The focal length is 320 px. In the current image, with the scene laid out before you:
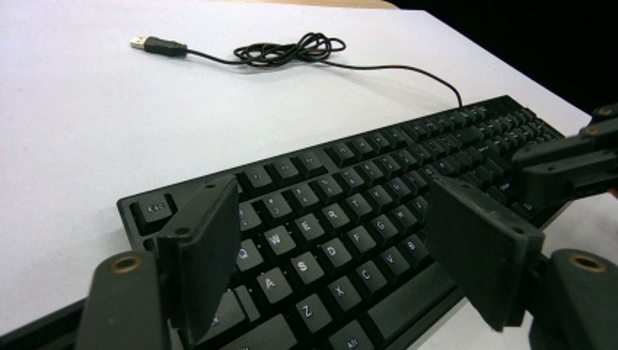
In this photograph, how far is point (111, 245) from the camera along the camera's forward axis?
0.511 ft

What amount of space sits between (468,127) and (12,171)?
340mm

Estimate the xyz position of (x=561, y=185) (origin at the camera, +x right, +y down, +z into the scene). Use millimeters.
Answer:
(127, 6, 158)

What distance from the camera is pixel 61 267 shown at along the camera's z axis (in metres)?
0.14

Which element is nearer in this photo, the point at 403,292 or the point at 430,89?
the point at 403,292

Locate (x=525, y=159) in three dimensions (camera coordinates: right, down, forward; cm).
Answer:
(11.4, -0.8, 16.6)

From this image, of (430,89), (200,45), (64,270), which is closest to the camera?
(64,270)

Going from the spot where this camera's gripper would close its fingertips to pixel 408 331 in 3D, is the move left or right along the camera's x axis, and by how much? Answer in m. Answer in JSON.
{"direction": "right", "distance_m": 0.038}

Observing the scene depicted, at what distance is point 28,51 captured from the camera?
0.23 meters

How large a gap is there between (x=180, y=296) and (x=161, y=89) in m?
0.22

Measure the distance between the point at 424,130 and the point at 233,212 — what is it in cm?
21.7

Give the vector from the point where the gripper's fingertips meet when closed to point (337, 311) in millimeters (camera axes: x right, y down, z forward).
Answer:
(4, 56, 32)

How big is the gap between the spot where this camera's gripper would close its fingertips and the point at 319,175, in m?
0.09

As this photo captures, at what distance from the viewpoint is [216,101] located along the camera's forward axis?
0.26 meters

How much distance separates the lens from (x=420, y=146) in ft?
0.82

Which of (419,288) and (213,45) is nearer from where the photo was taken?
(419,288)

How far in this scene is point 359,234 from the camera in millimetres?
176

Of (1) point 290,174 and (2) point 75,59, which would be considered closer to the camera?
(1) point 290,174

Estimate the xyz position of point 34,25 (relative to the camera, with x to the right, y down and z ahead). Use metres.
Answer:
(-0.226, -0.122, 0.258)

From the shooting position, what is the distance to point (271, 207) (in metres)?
0.17

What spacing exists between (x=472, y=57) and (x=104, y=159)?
536 mm

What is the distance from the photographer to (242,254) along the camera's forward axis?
0.489ft

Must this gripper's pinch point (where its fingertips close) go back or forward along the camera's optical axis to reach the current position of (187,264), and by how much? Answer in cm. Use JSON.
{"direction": "back", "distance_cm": 4.4}

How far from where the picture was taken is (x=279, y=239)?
159mm

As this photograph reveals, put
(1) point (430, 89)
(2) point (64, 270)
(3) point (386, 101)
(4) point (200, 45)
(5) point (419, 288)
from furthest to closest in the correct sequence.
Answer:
(1) point (430, 89) → (3) point (386, 101) → (4) point (200, 45) → (5) point (419, 288) → (2) point (64, 270)

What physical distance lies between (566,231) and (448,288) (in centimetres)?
17.0

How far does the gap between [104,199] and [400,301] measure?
16.5 cm
